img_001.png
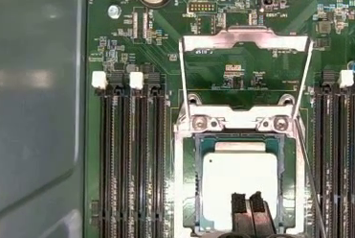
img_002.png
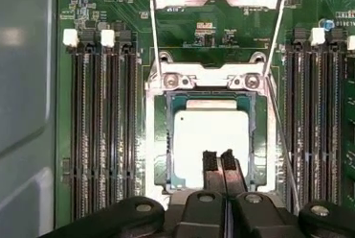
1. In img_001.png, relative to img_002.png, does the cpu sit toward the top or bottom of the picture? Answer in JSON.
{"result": "bottom"}
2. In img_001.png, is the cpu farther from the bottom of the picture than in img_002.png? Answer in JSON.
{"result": "no"}
